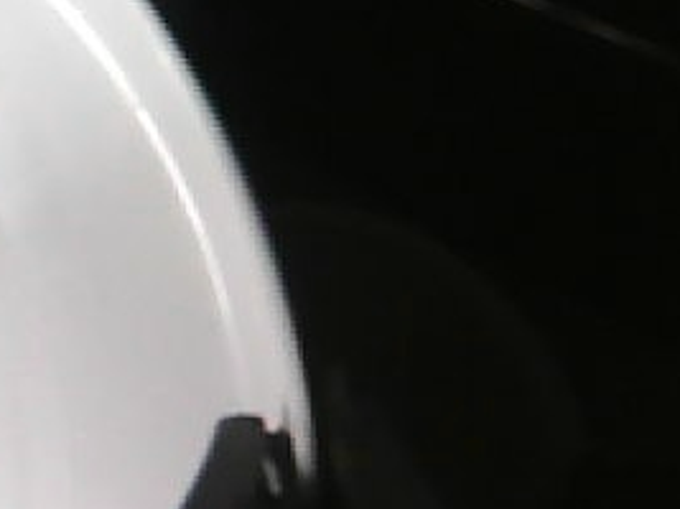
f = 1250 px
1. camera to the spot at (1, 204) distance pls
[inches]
About 5.2in from the camera.
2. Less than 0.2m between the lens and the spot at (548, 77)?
No
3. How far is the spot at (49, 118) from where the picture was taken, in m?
It's 0.130m away.
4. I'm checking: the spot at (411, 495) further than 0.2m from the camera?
No
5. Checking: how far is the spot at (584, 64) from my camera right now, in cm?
Close to 23.6cm.
